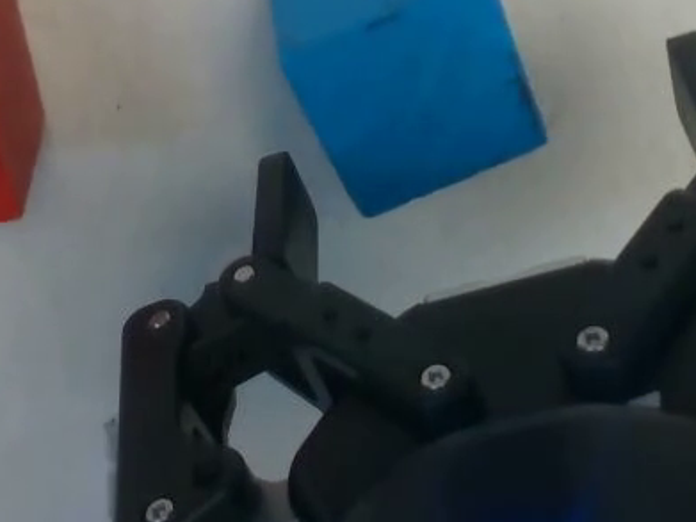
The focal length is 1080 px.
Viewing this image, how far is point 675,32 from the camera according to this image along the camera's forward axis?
0.296 m

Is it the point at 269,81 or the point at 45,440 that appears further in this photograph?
the point at 45,440

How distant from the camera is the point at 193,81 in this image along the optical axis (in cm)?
28.8

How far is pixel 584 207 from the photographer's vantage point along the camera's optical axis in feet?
1.079

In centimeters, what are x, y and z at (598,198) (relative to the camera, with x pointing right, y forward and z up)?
(7.6, 32.8, 1.9)

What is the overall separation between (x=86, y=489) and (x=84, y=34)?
17.3cm

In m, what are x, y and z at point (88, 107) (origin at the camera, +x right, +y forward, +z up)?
(-0.069, 0.289, 0.041)

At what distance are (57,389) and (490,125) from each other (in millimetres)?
178

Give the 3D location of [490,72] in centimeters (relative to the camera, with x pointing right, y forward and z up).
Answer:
(3.1, 23.9, 4.2)

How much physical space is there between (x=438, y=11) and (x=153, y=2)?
0.269ft

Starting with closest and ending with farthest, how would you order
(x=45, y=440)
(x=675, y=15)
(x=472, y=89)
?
(x=472, y=89), (x=675, y=15), (x=45, y=440)

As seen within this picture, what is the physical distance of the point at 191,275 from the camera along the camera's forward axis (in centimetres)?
32.8

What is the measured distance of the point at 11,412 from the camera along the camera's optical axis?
0.353 meters

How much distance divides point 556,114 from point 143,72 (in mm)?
115

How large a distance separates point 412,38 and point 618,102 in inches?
3.88

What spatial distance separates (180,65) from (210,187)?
39 millimetres

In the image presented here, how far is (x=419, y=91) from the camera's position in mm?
240

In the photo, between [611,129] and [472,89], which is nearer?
[472,89]

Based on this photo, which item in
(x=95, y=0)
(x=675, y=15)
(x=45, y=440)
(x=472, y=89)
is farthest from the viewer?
(x=45, y=440)

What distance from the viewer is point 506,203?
0.325 metres

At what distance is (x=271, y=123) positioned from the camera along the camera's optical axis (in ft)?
0.980

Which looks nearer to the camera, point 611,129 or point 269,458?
point 611,129

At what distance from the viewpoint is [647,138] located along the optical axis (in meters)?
0.316
